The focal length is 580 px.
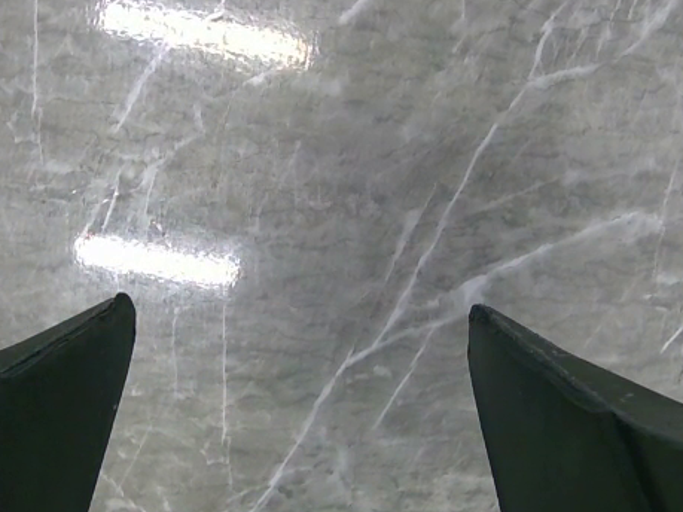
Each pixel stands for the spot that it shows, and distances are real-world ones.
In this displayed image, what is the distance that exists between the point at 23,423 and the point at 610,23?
25.4 cm

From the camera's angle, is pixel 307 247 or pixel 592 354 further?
pixel 592 354

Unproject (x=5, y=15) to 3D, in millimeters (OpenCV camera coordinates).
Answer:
(-135, -96, 225)

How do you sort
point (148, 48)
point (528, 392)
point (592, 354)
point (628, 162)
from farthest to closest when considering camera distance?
1. point (592, 354)
2. point (628, 162)
3. point (148, 48)
4. point (528, 392)

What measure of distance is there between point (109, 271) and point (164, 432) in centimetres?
8.2

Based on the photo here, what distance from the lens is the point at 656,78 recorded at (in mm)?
250

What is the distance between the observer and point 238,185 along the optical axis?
0.249 meters

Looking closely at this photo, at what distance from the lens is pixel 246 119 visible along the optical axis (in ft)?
0.794

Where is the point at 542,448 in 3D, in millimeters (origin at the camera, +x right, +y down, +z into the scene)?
(34, 33, 101)

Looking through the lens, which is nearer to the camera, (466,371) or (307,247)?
(307,247)

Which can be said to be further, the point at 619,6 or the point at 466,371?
the point at 466,371

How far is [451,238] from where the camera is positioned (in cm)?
26.1

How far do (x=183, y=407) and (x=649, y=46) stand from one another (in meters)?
0.261

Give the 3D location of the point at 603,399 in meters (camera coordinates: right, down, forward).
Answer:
(0.039, 0.022, 0.089)

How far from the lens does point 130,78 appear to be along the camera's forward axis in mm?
235

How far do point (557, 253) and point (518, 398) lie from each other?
0.169 m

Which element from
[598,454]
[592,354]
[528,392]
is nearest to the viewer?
[598,454]

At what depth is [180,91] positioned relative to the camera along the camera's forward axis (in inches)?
9.34

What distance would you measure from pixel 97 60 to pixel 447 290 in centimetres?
17.9

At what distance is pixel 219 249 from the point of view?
255mm

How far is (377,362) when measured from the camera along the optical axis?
0.900ft

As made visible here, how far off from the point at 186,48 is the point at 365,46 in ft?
0.239

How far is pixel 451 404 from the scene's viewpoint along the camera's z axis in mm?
282
